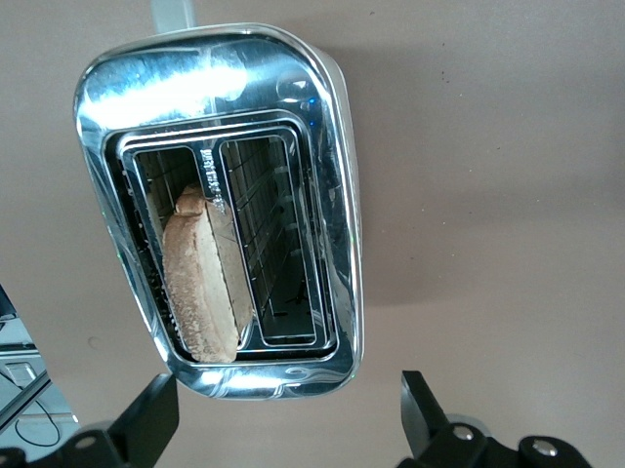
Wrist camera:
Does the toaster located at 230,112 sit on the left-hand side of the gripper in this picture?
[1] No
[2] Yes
[2]

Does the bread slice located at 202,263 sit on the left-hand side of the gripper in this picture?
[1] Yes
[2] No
[1]

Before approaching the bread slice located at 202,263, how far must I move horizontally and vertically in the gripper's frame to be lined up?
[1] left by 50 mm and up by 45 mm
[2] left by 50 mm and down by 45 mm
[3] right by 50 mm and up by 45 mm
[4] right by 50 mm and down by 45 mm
[1]

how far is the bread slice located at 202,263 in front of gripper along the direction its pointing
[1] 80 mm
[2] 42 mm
[2]

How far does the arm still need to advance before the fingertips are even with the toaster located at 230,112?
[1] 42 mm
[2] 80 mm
[1]

